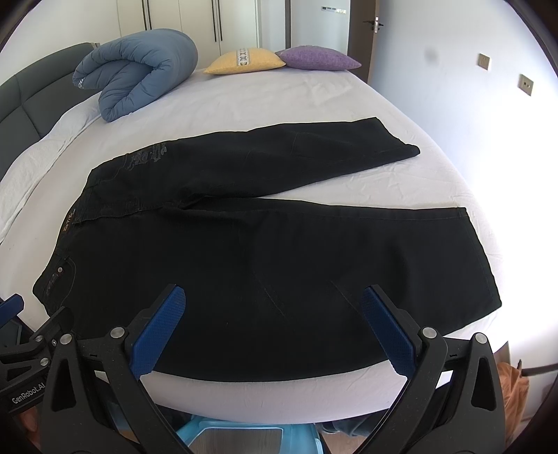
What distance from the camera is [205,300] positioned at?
8.06 inches

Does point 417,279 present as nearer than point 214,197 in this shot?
Yes

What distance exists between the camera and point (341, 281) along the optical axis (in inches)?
8.33

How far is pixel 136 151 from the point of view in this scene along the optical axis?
16.75 inches

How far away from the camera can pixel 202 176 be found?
0.325 metres

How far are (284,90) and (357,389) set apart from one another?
791 mm

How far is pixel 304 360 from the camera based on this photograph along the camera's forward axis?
16.5 centimetres

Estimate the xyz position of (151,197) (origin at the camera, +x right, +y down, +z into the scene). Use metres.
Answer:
(-0.204, -0.056, 0.309)

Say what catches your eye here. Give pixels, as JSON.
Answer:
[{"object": "pale blue plastic stool", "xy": [243, 436]}]

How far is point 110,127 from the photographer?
62.6cm

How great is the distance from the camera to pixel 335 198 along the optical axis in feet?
0.944

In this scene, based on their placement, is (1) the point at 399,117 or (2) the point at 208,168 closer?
(2) the point at 208,168

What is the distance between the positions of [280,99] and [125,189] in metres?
0.495

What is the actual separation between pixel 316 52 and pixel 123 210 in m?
1.129

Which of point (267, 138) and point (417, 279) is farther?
point (267, 138)

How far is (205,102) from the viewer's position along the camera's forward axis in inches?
23.99

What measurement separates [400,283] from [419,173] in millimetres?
246

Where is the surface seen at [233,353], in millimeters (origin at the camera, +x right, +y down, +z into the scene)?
(-38, 111, 171)
